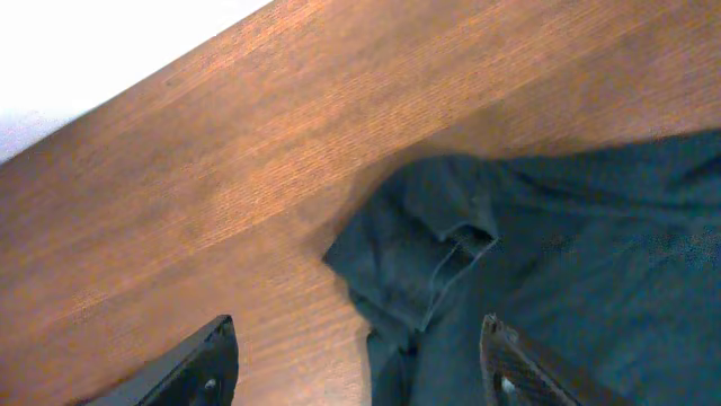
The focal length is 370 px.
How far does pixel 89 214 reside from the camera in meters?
0.30

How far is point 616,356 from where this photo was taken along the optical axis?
0.741 ft

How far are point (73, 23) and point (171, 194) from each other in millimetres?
125

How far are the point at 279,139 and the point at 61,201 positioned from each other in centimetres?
20.1

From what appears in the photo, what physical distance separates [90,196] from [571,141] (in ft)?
1.21

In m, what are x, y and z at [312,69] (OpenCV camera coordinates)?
(-0.037, -0.098, 0.268)

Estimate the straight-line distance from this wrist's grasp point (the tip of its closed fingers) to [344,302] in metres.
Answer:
0.17

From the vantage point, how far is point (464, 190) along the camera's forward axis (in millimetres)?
241

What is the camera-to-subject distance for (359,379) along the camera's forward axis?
0.25 meters

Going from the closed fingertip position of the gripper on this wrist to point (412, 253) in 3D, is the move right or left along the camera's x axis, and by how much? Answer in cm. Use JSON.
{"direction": "right", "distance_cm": 3.4}

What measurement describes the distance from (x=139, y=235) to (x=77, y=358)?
116mm

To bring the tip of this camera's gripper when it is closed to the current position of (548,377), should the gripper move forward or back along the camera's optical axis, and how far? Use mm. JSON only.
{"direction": "back", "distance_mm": 32}

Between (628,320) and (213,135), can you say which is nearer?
(628,320)

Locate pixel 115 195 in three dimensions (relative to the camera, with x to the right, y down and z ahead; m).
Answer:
(-0.201, -0.006, 0.295)

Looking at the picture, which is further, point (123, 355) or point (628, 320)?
point (123, 355)

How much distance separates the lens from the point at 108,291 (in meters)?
0.29

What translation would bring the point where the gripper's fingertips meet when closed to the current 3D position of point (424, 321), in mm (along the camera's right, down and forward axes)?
(41, 44, 144)

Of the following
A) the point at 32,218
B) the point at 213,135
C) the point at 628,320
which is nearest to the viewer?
the point at 628,320

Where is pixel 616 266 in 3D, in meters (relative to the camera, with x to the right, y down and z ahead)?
(0.159, 0.040, 0.227)

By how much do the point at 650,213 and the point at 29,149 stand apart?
47.7 cm

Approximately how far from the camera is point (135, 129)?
29.4 centimetres

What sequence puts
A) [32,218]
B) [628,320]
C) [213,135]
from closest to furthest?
[628,320], [213,135], [32,218]

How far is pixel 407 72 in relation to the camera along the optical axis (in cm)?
25.5

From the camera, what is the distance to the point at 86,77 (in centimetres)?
26.7

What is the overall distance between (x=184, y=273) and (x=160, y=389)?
246 mm

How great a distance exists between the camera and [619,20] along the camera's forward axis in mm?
231

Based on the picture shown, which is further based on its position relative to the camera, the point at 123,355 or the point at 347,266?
the point at 123,355
